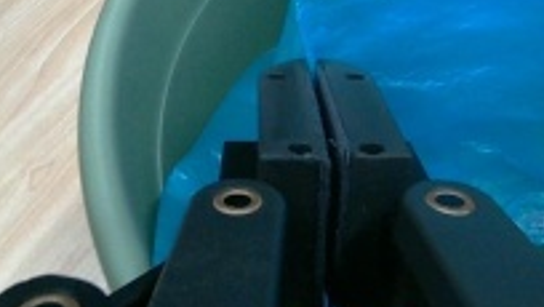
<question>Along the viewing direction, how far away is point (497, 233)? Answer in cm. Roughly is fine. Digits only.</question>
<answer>7</answer>
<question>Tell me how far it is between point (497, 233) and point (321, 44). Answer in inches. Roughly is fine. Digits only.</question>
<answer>3</answer>
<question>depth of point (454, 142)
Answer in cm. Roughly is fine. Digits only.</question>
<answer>14</answer>
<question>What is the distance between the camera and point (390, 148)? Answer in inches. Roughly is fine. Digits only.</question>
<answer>3</answer>
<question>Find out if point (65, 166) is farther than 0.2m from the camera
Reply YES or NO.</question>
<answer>YES</answer>
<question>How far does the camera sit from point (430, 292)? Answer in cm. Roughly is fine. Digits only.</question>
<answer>7</answer>
